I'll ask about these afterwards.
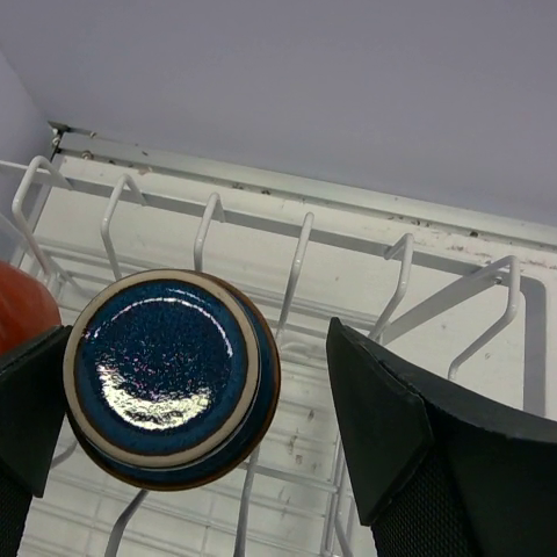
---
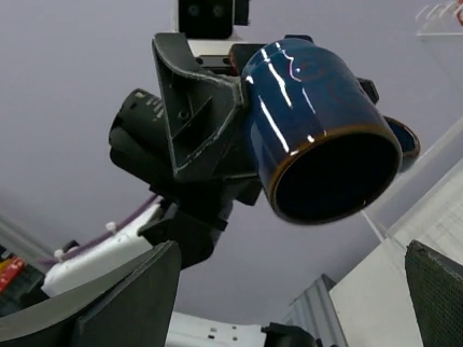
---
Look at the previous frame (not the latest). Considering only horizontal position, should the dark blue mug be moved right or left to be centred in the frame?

right

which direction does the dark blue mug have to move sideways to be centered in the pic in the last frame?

left

